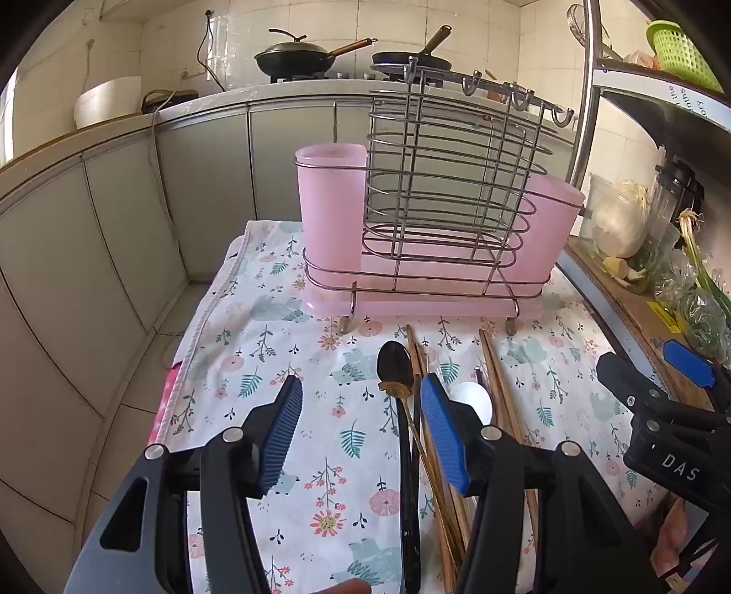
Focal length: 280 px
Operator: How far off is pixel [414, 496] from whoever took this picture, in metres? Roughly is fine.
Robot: Around 0.16 metres.
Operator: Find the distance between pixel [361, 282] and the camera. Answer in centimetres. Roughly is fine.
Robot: Approximately 28 centimetres.
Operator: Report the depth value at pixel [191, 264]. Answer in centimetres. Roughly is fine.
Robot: 105 centimetres, roughly.
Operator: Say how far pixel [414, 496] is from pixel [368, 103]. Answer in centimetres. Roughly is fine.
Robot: I'd say 92 centimetres.
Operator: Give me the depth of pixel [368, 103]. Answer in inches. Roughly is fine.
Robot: Depth: 27 inches.
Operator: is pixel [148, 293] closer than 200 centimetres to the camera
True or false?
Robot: True.
